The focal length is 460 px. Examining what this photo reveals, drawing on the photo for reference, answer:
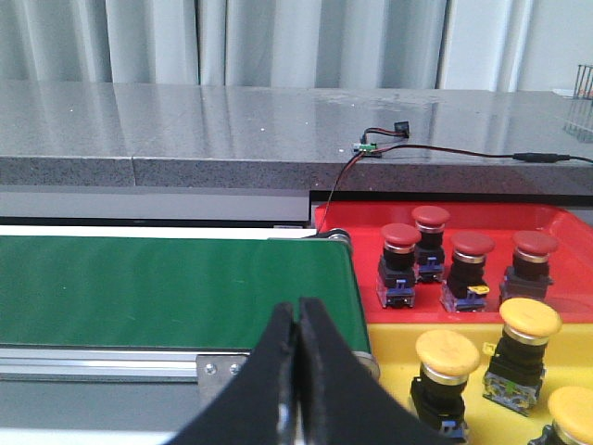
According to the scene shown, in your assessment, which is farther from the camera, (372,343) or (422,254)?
(422,254)

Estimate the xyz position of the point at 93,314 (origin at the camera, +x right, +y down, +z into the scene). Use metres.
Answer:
(-0.140, 0.072, 0.321)

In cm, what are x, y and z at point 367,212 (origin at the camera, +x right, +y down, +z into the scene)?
(9.7, 0.1, 59.8)

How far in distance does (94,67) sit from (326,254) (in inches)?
38.40

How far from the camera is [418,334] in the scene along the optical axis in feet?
1.229

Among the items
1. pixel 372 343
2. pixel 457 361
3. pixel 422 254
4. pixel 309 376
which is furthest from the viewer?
pixel 422 254

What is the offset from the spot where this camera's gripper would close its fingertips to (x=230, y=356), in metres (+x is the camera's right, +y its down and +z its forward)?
(-0.043, 0.059, 0.172)

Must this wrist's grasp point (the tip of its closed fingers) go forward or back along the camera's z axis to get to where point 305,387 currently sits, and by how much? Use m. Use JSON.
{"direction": "back", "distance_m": 0.026}

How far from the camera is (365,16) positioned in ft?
3.601

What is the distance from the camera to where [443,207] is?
1.951 ft

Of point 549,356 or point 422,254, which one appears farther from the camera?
point 422,254

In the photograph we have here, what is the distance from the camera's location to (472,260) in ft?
1.327

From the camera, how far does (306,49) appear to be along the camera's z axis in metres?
1.114

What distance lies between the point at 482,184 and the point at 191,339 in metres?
0.427

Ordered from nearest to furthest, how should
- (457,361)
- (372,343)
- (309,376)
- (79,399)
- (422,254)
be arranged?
(309,376) < (457,361) < (79,399) < (372,343) < (422,254)

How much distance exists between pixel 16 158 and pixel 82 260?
0.855ft

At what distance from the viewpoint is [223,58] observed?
1.145 metres

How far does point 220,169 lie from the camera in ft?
1.870

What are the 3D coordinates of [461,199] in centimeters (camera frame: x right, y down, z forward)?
(22.0, -1.6, 60.0)

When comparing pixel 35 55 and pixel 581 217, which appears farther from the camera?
pixel 35 55

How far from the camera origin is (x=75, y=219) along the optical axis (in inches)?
24.40

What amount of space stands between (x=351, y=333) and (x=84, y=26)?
1.084 meters

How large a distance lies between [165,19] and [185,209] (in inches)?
26.58

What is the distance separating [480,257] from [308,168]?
0.241m

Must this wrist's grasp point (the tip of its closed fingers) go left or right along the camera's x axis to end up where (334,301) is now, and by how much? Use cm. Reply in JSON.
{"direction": "right", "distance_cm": 2.7}

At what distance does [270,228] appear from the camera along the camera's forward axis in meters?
0.623

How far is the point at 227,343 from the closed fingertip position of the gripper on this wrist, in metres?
0.192
